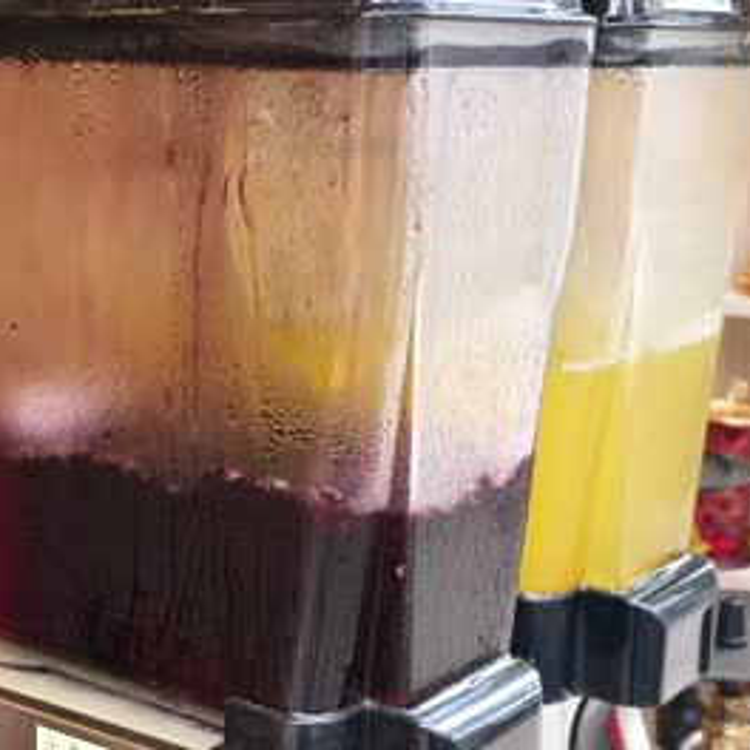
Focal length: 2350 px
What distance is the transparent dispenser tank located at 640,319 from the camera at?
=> 1.25 m
